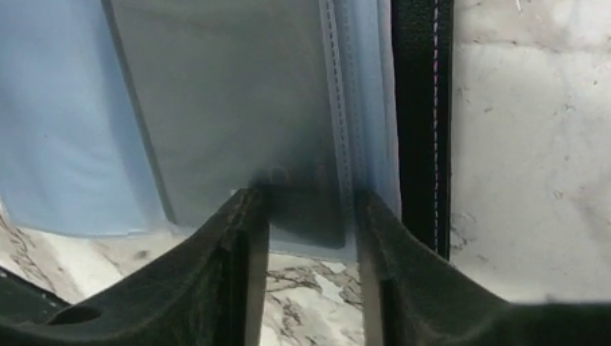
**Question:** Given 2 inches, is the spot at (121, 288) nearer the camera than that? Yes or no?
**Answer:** No.

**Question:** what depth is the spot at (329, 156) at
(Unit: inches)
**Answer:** About 5.5 inches.

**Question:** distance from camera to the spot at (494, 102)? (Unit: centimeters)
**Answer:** Somewhere near 12.9 centimeters.

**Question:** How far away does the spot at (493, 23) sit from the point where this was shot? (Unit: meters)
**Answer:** It's roughly 0.119 meters from the lens.

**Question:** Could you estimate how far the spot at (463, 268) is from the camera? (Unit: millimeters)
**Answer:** It's about 157 millimeters away.

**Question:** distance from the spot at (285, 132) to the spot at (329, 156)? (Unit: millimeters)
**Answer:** Estimated: 12 millimeters.

